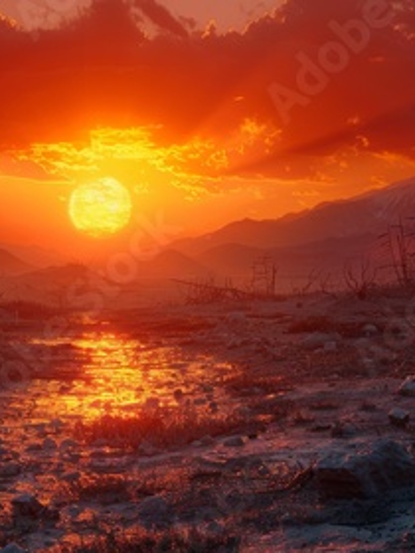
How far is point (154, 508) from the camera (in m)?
6.582
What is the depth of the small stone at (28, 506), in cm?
662.1
